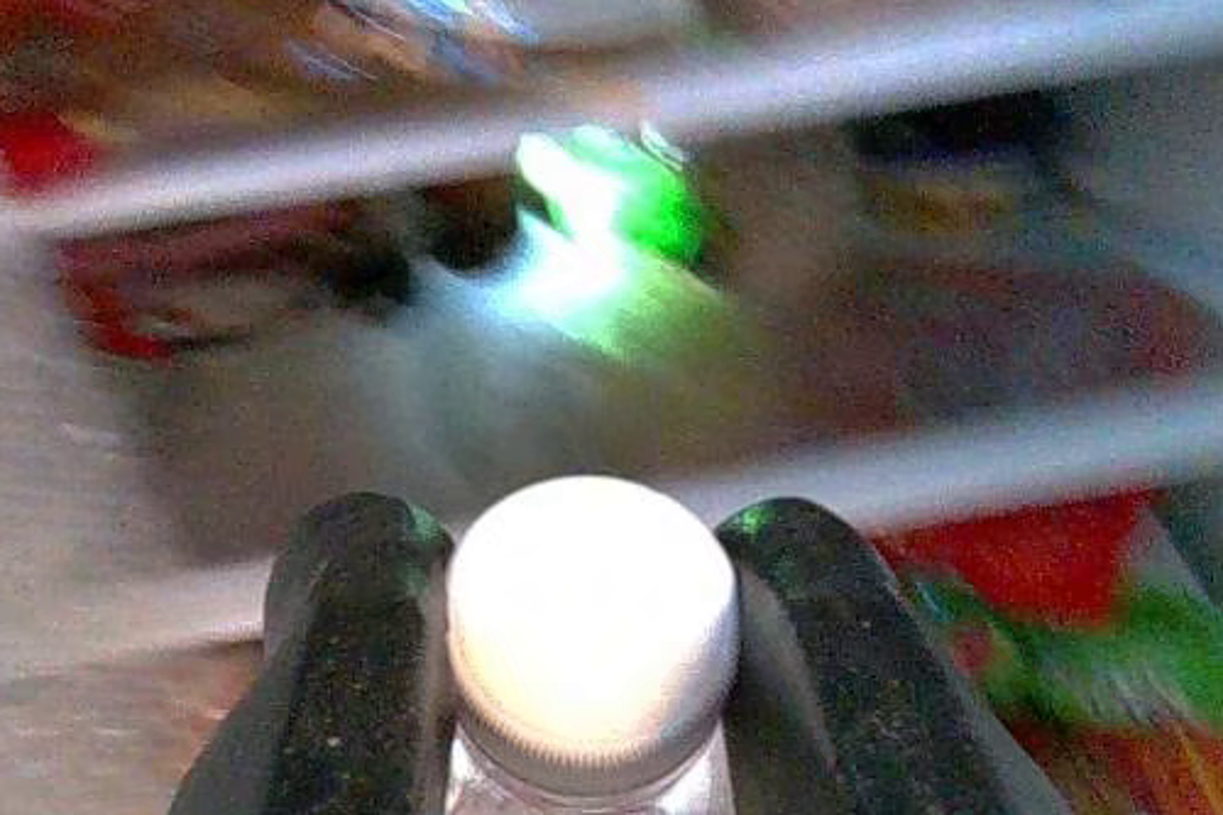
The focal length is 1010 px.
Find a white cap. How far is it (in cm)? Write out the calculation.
Location: (593, 608)
Edge pixels: (593, 478), (593, 794)
Size in pixels = 794 − 478 = 316 px
True size ≈ 2.7 cm
Depth = focal length × true size / size in pixels = 1010 × 2.7 / 316 = 8.6 cm
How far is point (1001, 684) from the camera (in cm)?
43.3
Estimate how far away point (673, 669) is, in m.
0.082
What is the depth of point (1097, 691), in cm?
41.3
